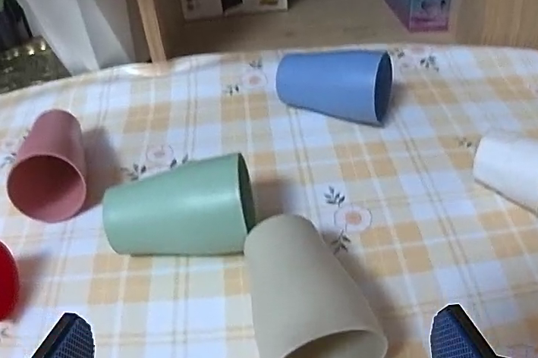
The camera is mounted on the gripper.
Prompt: Knock the beige cup at 312,307 into the white cup at 518,163: which way does the white cup at 518,163 go on camera, right or left?
Response: right

Prompt: Which piece, right or left, would the blue cup at 335,87 land in if the picture were sliced top to bottom at a point between the blue cup at 335,87 and the green cup at 179,218?
Response: right

Prompt: If the image were rotated by 180 degrees, would the white cup at 518,163 lie to the left or right of the green cup at 179,218?
Response: left

Prompt: Suppose a depth sensor read the blue cup at 335,87 as exactly as far away as the beige cup at 312,307, and the reading for the beige cup at 312,307 was accurate. Was the reading for the blue cup at 335,87 too low or too high?
Response: too low

